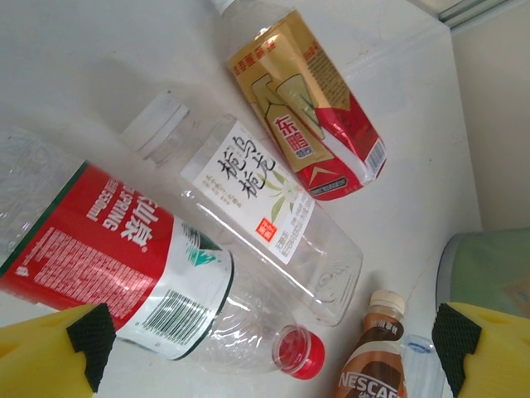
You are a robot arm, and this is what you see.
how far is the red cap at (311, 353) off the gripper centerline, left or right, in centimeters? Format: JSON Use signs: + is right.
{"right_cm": 2.9}
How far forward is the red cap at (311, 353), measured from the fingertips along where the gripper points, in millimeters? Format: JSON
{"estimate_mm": 80}
